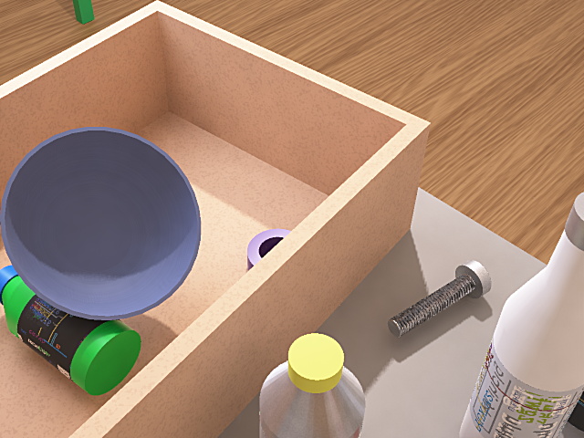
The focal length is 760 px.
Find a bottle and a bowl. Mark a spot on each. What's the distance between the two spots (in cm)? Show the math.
Bottle: at (69, 338), depth ≈ 52.7 cm
Bowl: at (100, 223), depth ≈ 58.3 cm
Offset across the image ≈ 8.0 cm
Depth offset = 58.3 - 52.7 = 5.6 cm
Total distance = sqrt(offset across the image^2 + depth offset^2) = sqrt(8.0^2 + 5.6^2) = 9.8 cm
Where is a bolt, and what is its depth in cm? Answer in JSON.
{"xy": [443, 297], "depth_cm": 60.3}
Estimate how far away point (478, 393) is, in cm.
48.9
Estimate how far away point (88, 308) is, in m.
0.537
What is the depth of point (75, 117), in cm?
68.7
